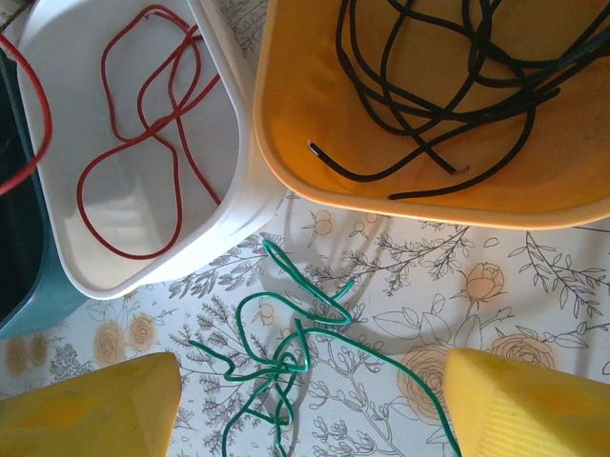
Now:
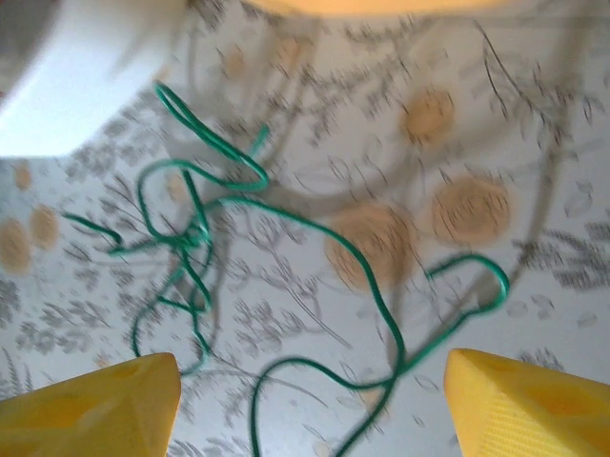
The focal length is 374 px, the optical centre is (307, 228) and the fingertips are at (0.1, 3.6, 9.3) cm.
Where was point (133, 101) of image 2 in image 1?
[238, 243]
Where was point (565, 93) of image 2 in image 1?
[593, 281]
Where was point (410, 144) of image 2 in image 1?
[469, 303]
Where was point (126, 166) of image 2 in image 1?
[223, 290]
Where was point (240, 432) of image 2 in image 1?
out of view
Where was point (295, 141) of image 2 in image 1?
[373, 289]
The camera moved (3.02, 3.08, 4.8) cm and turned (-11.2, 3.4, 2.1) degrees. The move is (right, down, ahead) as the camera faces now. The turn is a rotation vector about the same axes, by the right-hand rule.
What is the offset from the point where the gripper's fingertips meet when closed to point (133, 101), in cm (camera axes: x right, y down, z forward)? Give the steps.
Same point in image 1: (238, 243)
Lens distortion: small
Without the rotation = (238, 243) rotated by (11.2, -3.4, -2.1) degrees = (213, 172)
Disparity in x = 213 − 133 = 80 px
Pixels from centre = 213 − 307 = -94 px
Depth = (focal length × move right − pixels from centre × move ahead) ÷ disparity = (374 × 3.02 − (-94) × 4.8) ÷ 80 = (1129.48 − (-451.2)) ÷ 80 = 1580.68 ÷ 80 = 19.8 cm
Right of the camera = (x − centre x) × depth ÷ focal length = (133 − 307) × 19.8 ÷ 374 = -9.2 cm
Down from the camera = (y − centre y) × depth ÷ focal length = (101 − 228) × 19.8 ÷ 374 = -6.7 cm
From the fingertips = (right, down, depth) − fingertips = (-9.2, -6.7, 19.8) − (0.1, 3.6, 9.3) = (-9.3, -10.3, 10.5) cm
Between the fingers? no
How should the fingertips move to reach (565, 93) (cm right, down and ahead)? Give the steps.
Same point in image 1: (593, 281)
Lens distortion: small
Without the rotation = (593, 281) rotated by (11.2, -3.4, -2.1) degrees = (558, 197)
Disparity in y = 197 − 93 = 104 px
Pixels from centre = 197 − 228 = -31 px
Depth = (focal length × move down − pixels from centre × move ahead) ÷ disparity = (374 × 3.08 − (-31) × 4.8) ÷ 104 = (1151.92 − (-148.8)) ÷ 104 = 1300.72 ÷ 104 = 12.5 cm
Right of the camera ≈ 8.8 cm
Down from the camera ≈ -4.6 cm
From the fingertips = (right, down, depth) − fingertips = (8.8, -4.6, 12.5) − (0.1, 3.6, 9.3) = (8.7, -8.2, 3.2) cm
Between the fingers? no
